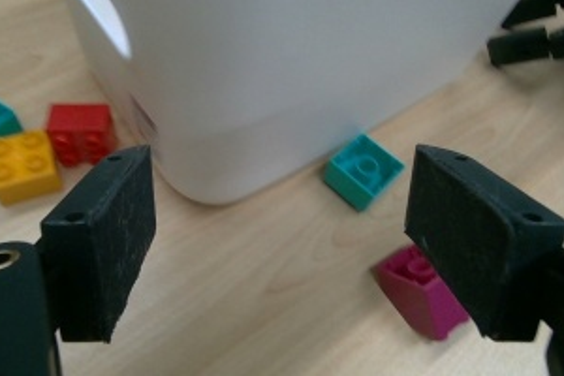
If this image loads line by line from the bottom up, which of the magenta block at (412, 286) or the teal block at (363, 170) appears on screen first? the magenta block
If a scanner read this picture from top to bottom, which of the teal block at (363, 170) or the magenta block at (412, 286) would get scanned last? the magenta block
